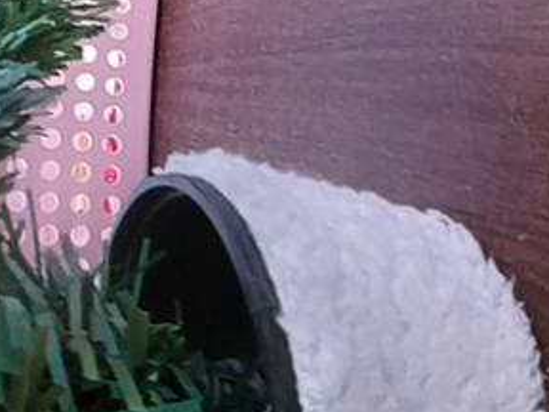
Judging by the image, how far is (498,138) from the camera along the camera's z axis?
14.0cm

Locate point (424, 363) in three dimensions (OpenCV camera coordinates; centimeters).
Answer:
(2.5, 2.6, 10.4)

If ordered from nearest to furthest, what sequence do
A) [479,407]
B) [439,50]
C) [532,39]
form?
1. [479,407]
2. [532,39]
3. [439,50]

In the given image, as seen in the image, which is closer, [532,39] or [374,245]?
[374,245]

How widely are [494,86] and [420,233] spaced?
0.137 ft

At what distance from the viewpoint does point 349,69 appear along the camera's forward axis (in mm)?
191

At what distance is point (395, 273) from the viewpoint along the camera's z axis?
0.361 ft

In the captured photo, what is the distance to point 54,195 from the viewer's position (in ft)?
0.949

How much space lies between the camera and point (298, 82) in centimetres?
21.4

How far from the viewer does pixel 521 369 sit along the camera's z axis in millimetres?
121

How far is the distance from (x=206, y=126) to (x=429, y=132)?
0.133 m

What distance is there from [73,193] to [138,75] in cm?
7.1

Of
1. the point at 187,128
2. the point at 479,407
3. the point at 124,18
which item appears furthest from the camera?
the point at 124,18

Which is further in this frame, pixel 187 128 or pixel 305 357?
pixel 187 128

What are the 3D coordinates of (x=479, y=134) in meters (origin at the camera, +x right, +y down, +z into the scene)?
(0.047, -0.017, 0.145)

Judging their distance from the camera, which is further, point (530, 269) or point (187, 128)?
point (187, 128)

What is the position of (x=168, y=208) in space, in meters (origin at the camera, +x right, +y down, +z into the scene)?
(-0.023, 0.000, 0.138)

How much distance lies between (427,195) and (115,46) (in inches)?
8.42

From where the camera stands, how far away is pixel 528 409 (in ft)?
0.394

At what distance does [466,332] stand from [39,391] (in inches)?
2.98

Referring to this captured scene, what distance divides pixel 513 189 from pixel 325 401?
7.3 centimetres

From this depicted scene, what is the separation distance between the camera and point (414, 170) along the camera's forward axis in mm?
163

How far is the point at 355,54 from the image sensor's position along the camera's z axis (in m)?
0.189
